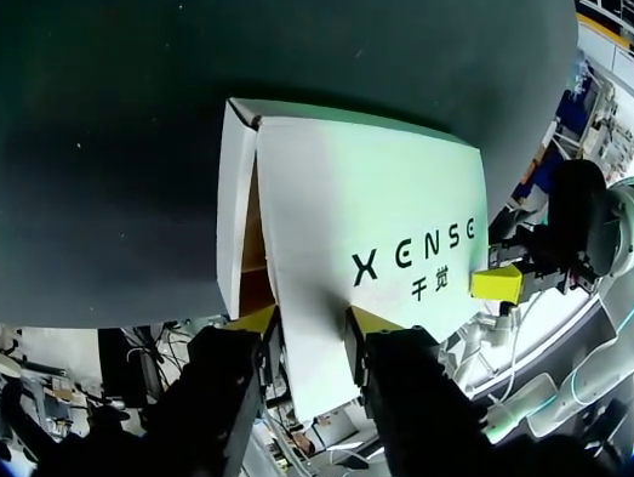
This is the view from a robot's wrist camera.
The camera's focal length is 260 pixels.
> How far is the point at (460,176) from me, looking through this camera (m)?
I'd estimate 0.174 metres.
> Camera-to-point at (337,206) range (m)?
Depth: 0.113 metres.
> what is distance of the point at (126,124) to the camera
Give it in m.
The point at (126,124) sits about 0.086 metres away.
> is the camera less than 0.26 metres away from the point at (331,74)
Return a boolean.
True
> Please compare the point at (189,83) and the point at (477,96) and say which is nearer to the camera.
I'd say the point at (189,83).
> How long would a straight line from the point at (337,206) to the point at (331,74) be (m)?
About 0.075 metres apart.
